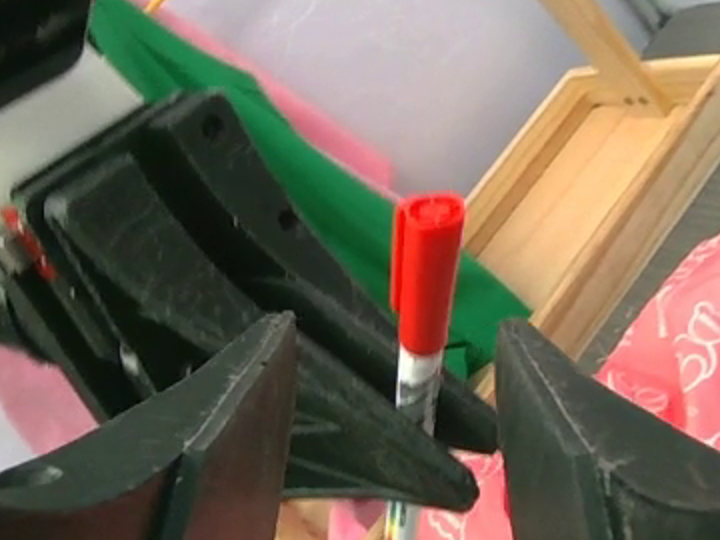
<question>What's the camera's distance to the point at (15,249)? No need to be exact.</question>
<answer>19 centimetres</answer>
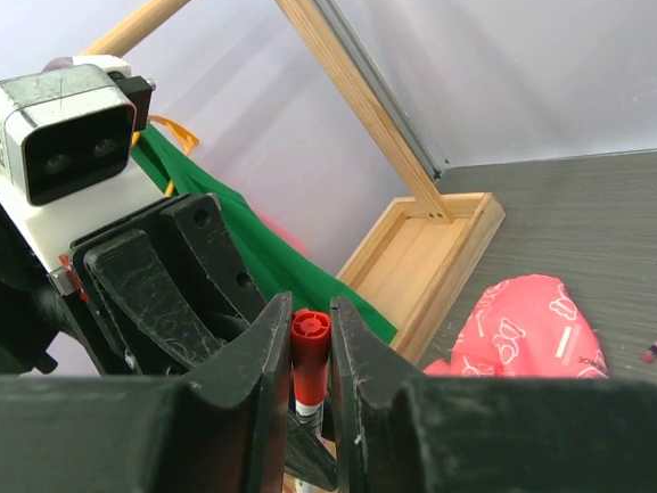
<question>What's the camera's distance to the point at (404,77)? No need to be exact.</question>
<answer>89 centimetres</answer>
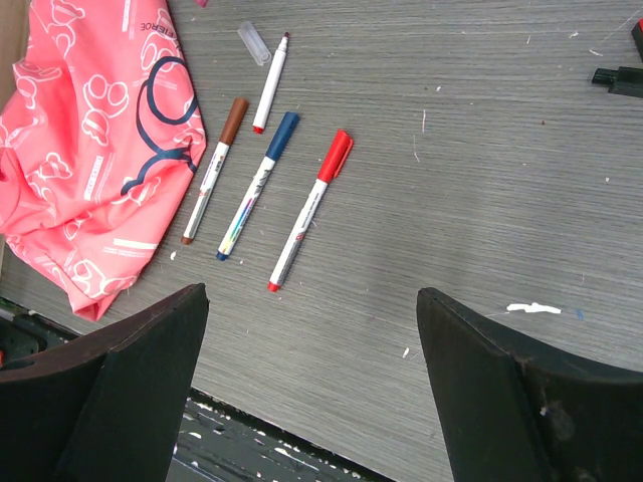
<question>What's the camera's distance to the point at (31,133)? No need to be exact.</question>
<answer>36 centimetres</answer>
